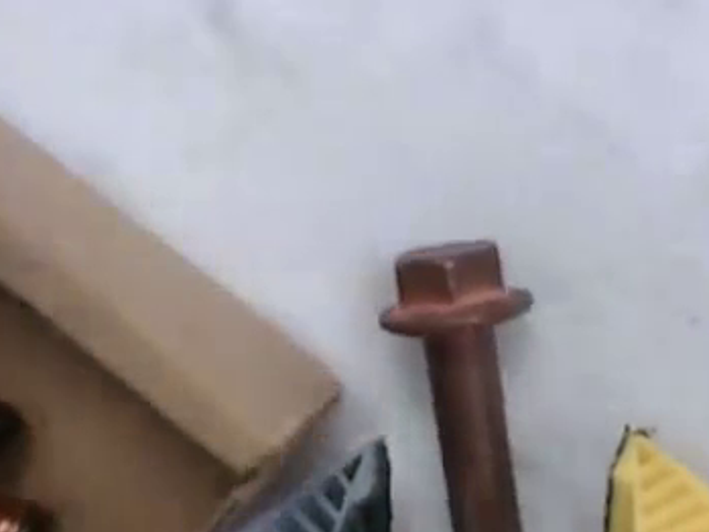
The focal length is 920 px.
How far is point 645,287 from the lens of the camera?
13.7cm

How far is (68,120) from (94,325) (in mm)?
60

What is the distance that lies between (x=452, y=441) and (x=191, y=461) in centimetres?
4.4

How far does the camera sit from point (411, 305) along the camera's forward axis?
5.15 inches

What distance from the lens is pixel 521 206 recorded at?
0.462 feet

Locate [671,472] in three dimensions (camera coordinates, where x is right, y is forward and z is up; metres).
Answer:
(0.041, 0.114, -0.027)

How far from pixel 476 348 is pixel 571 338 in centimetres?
1.9

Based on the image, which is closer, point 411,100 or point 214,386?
point 214,386

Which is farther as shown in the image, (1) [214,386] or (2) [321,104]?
(2) [321,104]

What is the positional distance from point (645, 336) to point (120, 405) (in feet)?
0.275

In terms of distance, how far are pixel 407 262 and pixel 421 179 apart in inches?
0.77

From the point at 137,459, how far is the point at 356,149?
2.41 inches

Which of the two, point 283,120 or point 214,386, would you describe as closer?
point 214,386

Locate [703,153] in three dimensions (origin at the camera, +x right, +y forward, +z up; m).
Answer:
(0.053, 0.135, 0.017)

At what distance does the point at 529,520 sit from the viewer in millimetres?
141

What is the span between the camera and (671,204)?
136 millimetres

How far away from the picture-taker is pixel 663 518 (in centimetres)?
10.6

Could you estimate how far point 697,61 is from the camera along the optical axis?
13.5 cm

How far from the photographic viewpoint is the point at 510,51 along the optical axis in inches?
5.55

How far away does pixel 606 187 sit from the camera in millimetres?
138

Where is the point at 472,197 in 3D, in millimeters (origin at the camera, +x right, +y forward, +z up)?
(18, 142, 11)
